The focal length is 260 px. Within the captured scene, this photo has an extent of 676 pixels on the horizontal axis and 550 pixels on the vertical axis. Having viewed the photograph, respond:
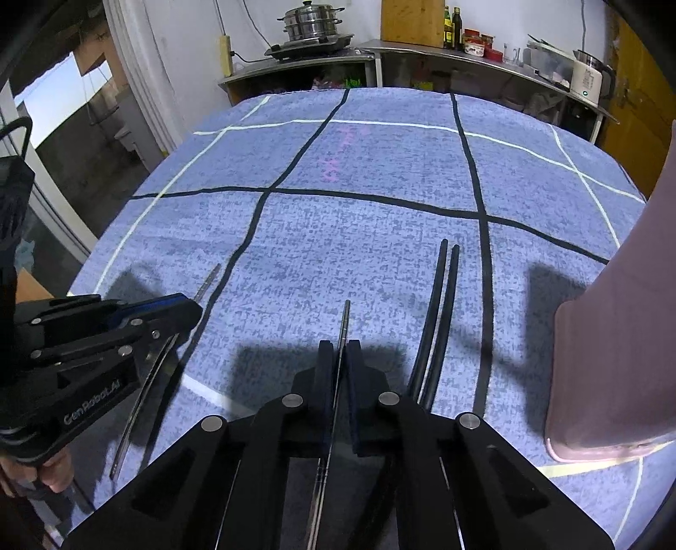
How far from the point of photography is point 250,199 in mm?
201

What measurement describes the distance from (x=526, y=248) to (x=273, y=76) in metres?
1.36

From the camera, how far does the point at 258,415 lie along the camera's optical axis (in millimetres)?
71

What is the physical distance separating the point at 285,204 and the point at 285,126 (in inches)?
6.57

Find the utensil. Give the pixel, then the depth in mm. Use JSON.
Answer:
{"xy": [209, 281], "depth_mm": 162}

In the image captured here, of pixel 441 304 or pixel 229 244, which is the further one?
pixel 229 244

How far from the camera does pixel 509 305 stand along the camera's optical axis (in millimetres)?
124

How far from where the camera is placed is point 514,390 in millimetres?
100

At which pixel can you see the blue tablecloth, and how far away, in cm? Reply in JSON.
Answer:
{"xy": [359, 236], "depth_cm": 16.4}

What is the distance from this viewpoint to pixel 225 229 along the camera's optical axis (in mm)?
186

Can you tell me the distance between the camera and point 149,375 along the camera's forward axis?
127mm

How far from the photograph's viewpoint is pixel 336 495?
0.09m

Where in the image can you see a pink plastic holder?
(612, 360)

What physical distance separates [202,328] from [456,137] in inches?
11.53

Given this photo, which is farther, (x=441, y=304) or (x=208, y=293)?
(x=208, y=293)

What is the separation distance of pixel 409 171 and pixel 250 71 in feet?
3.83

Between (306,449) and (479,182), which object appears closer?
(306,449)

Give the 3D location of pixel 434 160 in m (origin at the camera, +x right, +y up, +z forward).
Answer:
(0.088, 0.111, 0.202)

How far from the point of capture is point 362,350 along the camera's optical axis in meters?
0.13

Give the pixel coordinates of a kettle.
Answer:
(589, 78)

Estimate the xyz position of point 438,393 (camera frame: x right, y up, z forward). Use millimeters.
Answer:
(48, -51, 108)
